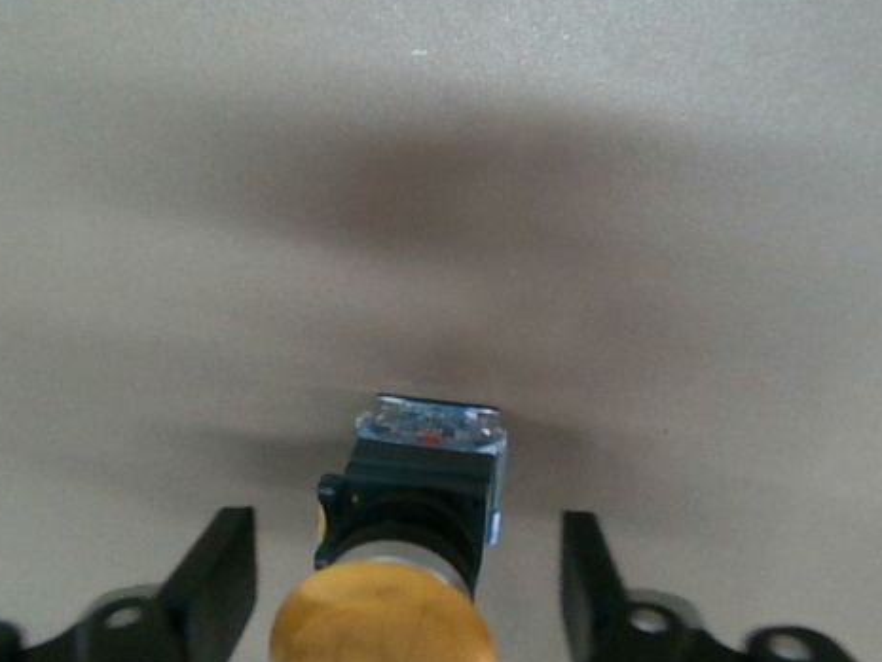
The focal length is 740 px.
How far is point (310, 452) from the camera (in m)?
0.197
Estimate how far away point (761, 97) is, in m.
0.166
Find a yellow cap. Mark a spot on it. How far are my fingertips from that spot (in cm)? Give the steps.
Where the fingertips would meet: pixel (413, 547), depth ≈ 16.4 cm
Yellow cap: pixel (378, 647), depth ≈ 11.8 cm
Forward = object depth − fingertip depth = 11.8 − 16.4 = -4.6 cm
Right of the fingertips ≈ -0.3 cm
Down from the fingertips ≈ 0.0 cm
Straight-line distance = √(forward² + right² + down²) = √((-4.6)² + (-0.3)² + 0.0²) = 4.6 cm
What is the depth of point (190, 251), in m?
0.184
